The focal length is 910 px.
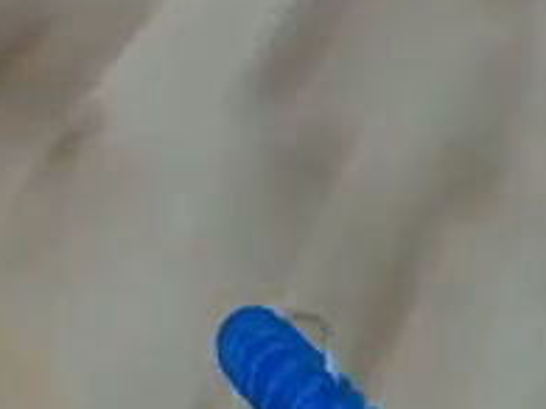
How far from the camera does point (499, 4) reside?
0.418m

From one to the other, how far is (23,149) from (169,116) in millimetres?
54

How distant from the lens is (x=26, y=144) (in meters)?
0.304

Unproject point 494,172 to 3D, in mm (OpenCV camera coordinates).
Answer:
(86, -12, 359)

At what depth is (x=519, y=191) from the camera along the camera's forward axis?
0.356m

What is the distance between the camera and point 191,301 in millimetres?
287

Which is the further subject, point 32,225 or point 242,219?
point 242,219

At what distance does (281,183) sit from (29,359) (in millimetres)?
111

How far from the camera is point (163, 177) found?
12.27 inches

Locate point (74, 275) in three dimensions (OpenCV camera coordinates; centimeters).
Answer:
(-6.2, 2.3, 28.1)

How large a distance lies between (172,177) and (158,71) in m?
0.047

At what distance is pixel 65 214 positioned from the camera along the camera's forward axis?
0.960 ft

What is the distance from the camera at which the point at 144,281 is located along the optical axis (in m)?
0.286

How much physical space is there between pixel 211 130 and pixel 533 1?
18.3 cm

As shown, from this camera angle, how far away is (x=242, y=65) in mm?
352

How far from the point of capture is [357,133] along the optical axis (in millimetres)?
349

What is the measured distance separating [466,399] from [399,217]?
0.072 metres

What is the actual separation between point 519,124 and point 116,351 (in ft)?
0.650

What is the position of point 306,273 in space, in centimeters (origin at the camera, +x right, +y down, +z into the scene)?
(1.1, 2.4, 30.6)
